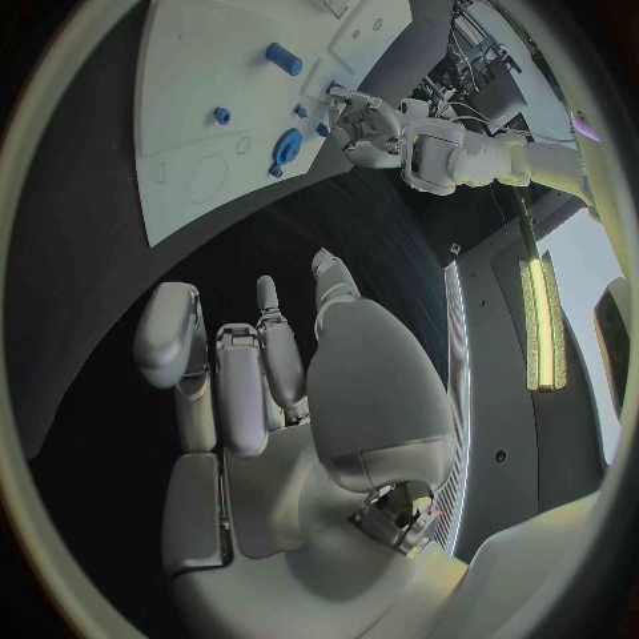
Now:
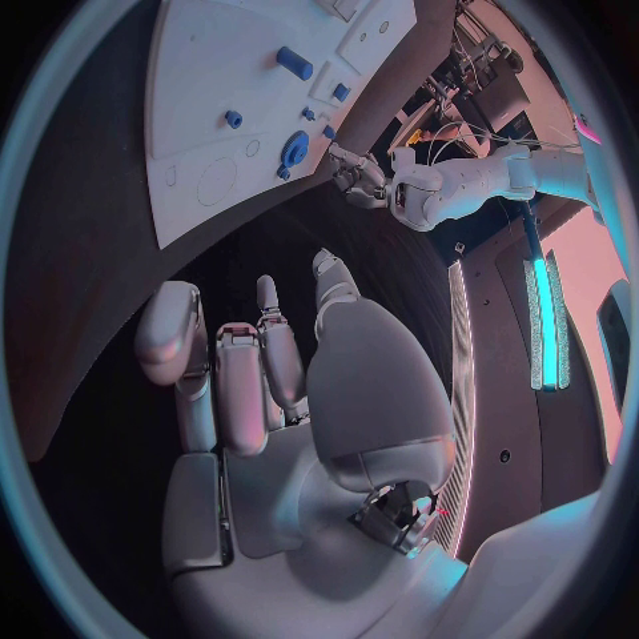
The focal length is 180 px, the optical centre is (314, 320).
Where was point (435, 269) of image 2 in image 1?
[431, 270]
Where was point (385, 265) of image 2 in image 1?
[381, 266]
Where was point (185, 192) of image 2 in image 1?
[175, 189]
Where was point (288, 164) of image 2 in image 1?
[280, 162]
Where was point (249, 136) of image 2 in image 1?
[239, 133]
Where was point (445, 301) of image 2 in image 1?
[441, 302]
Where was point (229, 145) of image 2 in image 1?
[219, 142]
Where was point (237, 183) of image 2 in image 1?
[228, 180]
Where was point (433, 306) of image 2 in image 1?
[429, 308]
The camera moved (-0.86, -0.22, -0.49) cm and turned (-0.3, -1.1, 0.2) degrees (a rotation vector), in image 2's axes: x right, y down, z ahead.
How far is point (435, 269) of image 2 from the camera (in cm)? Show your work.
Match in image 1: (431, 270)
Lens distortion: too large to triangulate
Estimated depth ≈ 206.6 cm
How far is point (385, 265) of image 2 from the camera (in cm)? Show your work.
Match in image 1: (381, 266)
Lens distortion: too large to triangulate
Estimated depth ≈ 133.5 cm
